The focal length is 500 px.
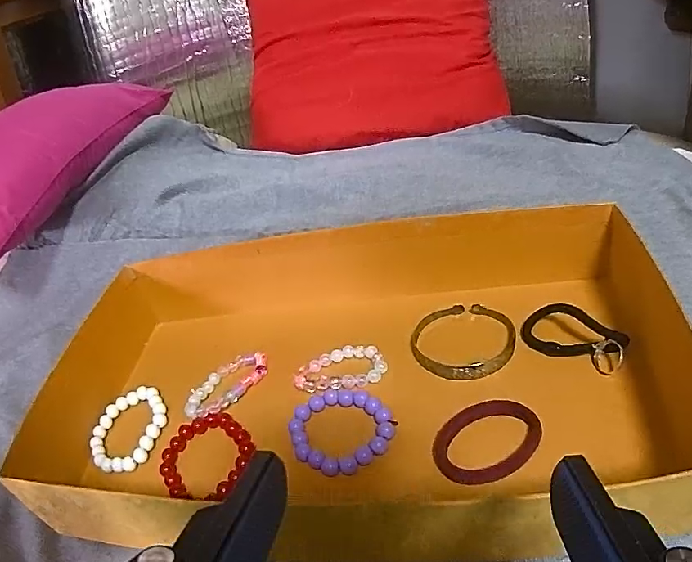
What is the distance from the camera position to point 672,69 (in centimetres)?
78.4

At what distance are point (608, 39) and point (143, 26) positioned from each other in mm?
908

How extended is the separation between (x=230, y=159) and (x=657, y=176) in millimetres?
515

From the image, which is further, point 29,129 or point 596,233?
point 29,129

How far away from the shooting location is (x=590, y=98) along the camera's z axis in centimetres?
84.8

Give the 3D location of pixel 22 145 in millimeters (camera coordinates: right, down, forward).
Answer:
(-412, -178, 524)

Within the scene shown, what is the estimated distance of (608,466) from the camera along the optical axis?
20.7cm

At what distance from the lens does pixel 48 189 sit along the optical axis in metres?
0.51

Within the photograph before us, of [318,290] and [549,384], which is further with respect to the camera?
[318,290]

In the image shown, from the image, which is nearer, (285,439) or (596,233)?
(285,439)

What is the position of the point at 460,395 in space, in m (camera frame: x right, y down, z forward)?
(0.063, 0.063, 0.266)

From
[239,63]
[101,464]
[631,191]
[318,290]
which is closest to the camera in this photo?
[101,464]

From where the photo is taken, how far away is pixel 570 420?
0.23 meters

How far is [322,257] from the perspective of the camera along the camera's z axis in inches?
13.49

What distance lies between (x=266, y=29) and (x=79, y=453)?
0.74 meters

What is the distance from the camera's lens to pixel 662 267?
0.31 meters

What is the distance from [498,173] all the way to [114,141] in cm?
49.1

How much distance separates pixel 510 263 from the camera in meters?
0.32

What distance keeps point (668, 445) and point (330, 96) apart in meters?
0.66

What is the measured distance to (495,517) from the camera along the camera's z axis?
16.1cm

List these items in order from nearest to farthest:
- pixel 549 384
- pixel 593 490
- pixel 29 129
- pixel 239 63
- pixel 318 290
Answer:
pixel 593 490, pixel 549 384, pixel 318 290, pixel 29 129, pixel 239 63

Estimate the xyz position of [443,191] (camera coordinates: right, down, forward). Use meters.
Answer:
(0.092, -0.086, 0.468)

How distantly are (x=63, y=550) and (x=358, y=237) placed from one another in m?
0.28
